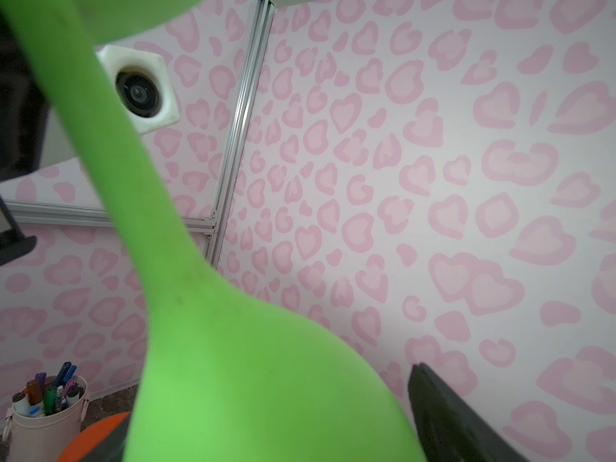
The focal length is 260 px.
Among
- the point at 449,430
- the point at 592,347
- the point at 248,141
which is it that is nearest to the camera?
the point at 449,430

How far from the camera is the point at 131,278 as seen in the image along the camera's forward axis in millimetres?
616

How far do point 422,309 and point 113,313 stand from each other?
685 mm

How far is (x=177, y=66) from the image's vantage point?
560 mm

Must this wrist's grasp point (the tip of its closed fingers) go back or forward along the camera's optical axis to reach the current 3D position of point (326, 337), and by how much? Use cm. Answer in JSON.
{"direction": "back", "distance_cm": 3.3}

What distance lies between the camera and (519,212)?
0.370m

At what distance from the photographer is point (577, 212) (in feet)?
1.105

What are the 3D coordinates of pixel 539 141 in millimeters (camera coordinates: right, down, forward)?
(312, -114, 362)

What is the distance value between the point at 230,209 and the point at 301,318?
0.705m

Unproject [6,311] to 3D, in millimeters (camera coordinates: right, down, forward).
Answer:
(-567, 141, 465)

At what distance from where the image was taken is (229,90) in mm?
662

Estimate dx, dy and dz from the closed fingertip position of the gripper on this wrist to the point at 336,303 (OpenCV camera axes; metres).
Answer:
(0.061, 0.086, 0.429)

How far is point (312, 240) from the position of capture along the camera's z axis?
1.853 feet

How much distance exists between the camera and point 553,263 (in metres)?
0.346

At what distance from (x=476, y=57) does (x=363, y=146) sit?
0.206 meters

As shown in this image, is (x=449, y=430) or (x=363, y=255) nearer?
(x=449, y=430)

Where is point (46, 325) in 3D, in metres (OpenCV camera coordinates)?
(-0.543, 0.184, 0.515)

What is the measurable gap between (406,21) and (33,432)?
900 millimetres

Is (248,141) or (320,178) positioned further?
(248,141)

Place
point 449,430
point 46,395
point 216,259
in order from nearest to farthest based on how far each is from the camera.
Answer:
point 449,430
point 46,395
point 216,259

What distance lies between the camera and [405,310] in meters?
0.446

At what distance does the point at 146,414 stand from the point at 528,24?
560 mm

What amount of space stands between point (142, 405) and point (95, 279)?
0.684 m

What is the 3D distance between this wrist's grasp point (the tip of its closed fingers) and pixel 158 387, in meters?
0.061

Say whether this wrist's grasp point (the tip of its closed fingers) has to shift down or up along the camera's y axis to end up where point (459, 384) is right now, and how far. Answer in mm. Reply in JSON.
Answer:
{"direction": "down", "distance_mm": 165}

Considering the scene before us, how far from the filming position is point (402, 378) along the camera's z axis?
17.36 inches

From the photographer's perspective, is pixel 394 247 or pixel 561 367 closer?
pixel 561 367
